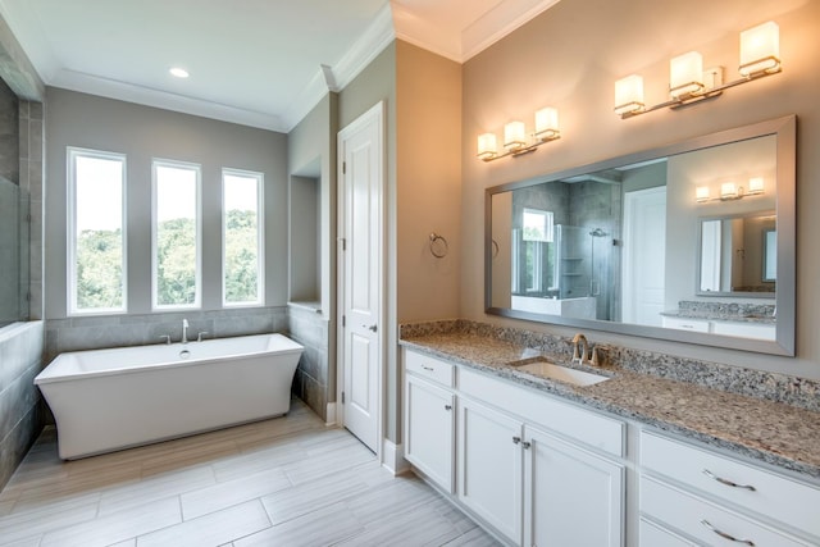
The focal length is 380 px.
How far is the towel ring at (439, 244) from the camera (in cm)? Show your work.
Opposite edges: (437, 233), (437, 258)
Actual span ≈ 18.0 cm
Span in the image = 258 - 233 = 25 px
Depth = focal length * actual span / span in the image = 380 * 18.0 / 25 = 273.6 cm
